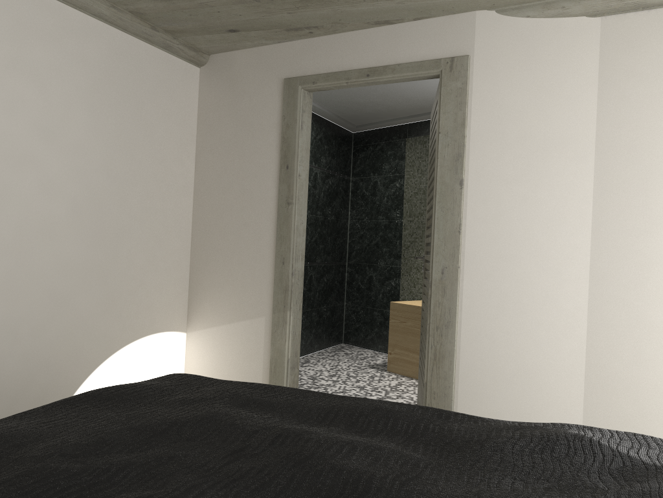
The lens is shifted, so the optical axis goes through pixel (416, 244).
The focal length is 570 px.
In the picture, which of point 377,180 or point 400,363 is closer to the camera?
point 400,363

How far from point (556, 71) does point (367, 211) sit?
4.22m

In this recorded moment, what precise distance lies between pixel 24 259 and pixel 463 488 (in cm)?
321

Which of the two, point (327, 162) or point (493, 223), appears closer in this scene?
point (493, 223)

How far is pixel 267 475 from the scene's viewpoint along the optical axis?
1216 millimetres

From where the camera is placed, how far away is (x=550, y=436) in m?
1.53

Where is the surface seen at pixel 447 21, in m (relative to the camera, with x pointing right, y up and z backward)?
(0.20, 1.42, -3.60)

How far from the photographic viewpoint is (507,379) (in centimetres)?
340

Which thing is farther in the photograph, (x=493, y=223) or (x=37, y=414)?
(x=493, y=223)

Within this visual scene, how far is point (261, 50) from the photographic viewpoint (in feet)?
14.2

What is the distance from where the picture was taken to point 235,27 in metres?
3.98

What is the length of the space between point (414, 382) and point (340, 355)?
1.47 metres

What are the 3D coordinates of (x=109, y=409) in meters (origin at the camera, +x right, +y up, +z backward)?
(-0.90, -0.48, -1.66)

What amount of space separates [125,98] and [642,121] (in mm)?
3401

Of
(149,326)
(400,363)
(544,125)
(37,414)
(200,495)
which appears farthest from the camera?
(400,363)

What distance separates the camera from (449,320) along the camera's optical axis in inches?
139

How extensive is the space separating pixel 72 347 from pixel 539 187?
312 centimetres

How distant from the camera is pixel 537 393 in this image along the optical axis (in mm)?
3346

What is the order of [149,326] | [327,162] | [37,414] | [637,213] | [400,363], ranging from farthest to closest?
[327,162] → [400,363] → [149,326] → [637,213] → [37,414]

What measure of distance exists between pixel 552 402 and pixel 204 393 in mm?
2135

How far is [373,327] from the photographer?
7099mm

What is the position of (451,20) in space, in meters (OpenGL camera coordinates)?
(0.23, 1.42, -3.59)

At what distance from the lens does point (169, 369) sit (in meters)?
4.47
